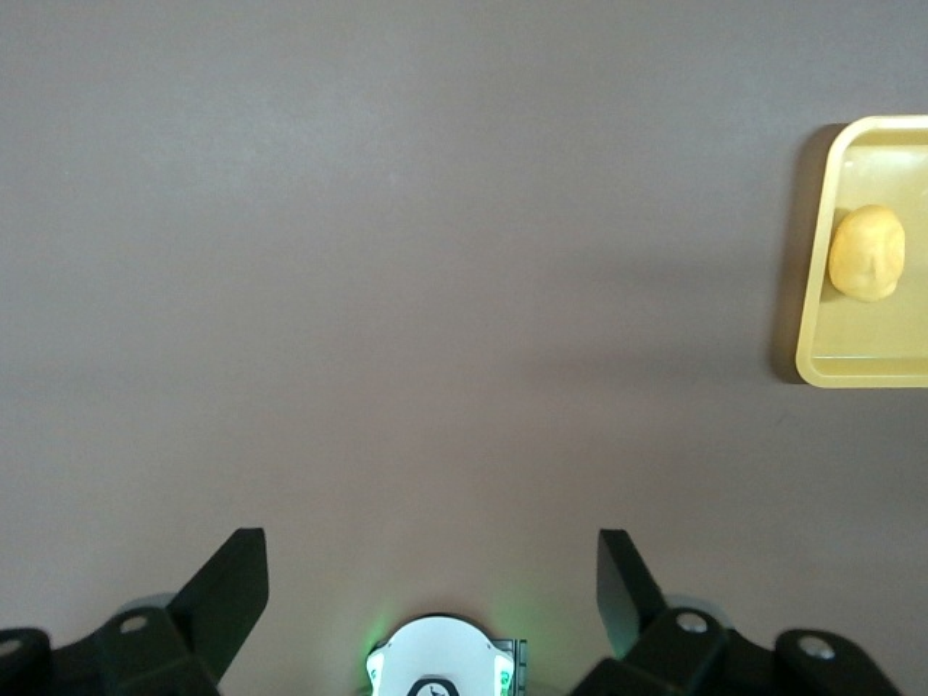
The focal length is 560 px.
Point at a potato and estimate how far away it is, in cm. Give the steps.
Pixel: (867, 253)
Edges: (859, 299), (876, 205)
Apparent size = sqrt((876 - 859)^2 + (299 - 205)^2) = 96 px
Physical size ≈ 9.0 cm
Distance = focal length * physical size / apparent size = 560 * 9.0 / 96 = 52.5 cm
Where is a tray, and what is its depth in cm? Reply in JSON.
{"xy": [812, 348], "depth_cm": 58.1}
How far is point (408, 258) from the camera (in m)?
0.585
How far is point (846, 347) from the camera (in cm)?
59.2
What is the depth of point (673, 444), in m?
0.629
